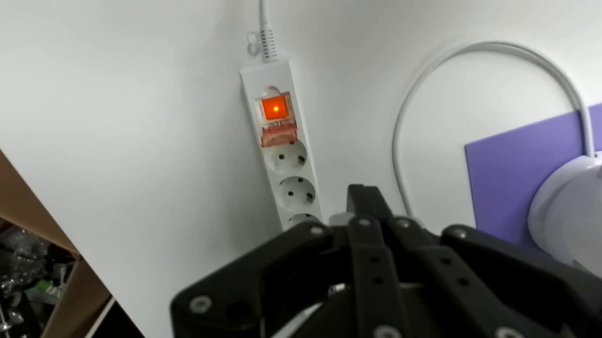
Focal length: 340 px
Point to a purple mat, then give the depth in centimeters.
(498, 183), 38.3 centimeters
20 centimeters — is the spot at (181, 296) closer than that to the camera?
Yep.
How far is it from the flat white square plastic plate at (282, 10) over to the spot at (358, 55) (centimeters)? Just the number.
No flat white square plastic plate visible.
i need the depth for the spot at (103, 301)
In centimeters, please. Just the number.
98.9
